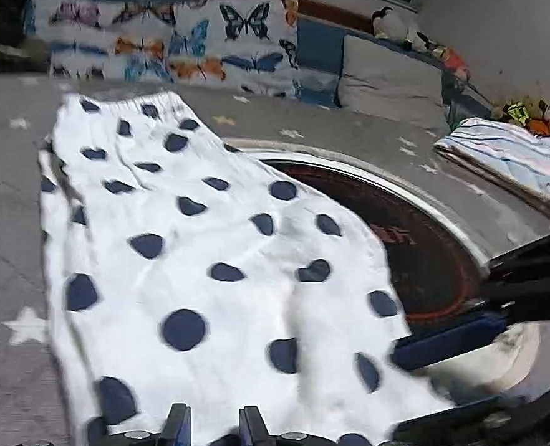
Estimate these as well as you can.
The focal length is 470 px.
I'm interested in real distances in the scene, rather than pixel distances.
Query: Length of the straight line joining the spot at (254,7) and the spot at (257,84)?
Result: about 1.1 ft
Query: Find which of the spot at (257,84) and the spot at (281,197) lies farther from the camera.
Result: the spot at (257,84)
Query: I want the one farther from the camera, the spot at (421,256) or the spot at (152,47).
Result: the spot at (152,47)
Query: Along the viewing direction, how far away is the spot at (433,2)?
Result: about 8.9 ft
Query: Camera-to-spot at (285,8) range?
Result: about 6.2 ft
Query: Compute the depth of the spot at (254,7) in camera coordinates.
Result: about 6.0 ft
